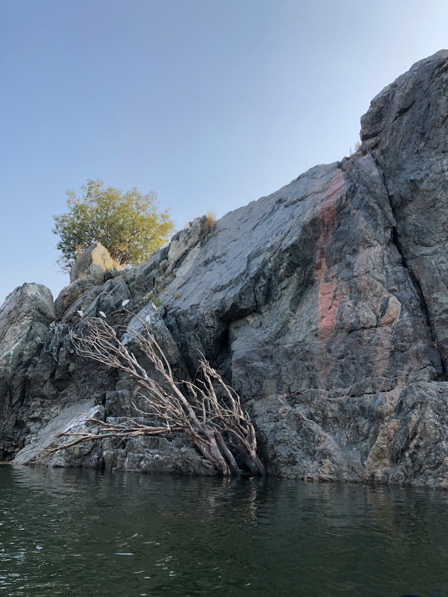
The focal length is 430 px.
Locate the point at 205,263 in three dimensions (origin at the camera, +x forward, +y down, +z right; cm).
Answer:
(2178, -179, -94)

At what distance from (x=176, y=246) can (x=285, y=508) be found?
19254 millimetres

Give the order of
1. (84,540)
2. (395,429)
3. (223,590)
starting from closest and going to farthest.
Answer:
(223,590) < (84,540) < (395,429)

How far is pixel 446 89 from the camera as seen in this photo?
14.5m

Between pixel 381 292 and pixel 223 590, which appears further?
pixel 381 292

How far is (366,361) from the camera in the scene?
1284cm

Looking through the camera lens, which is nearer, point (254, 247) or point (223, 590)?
point (223, 590)

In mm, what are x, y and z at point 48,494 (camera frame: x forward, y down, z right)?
(8906, 4100, -3666)

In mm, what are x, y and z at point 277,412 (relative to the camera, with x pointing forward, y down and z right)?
(13352, 3584, 1685)

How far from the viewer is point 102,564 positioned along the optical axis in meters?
4.34

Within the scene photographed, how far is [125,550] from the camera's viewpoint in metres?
4.80

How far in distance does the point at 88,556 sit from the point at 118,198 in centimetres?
3375

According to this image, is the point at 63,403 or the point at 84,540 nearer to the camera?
the point at 84,540

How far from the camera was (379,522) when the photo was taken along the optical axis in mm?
6113

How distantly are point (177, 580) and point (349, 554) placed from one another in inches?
77.8

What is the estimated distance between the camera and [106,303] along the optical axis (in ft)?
74.2

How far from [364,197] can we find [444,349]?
6.11 m

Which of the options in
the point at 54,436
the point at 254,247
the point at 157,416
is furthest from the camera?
the point at 254,247

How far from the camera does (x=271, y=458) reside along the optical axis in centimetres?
1263

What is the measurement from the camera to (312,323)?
14453 mm

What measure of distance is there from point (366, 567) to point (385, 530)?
65.7 inches

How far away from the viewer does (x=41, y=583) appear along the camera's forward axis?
151 inches

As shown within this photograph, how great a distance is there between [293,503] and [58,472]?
938cm
